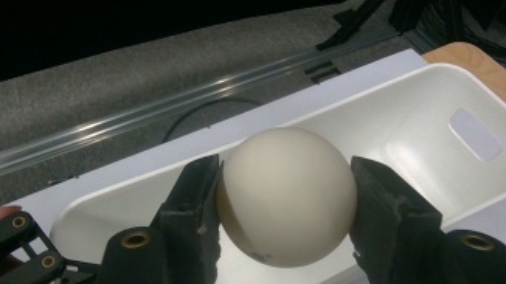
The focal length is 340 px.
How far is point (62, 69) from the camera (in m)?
1.352
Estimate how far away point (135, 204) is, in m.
0.205
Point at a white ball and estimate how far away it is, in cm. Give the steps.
Pixel: (286, 187)
Edge pixels: (218, 197), (356, 197)
Span in pixels = 356 − 218 = 138 px
Physical span ≈ 3.8 cm
Distance from the camera = focal length × physical span / span in pixels = 340 × 3.8 / 138 = 9.4 cm
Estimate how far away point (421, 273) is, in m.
0.074
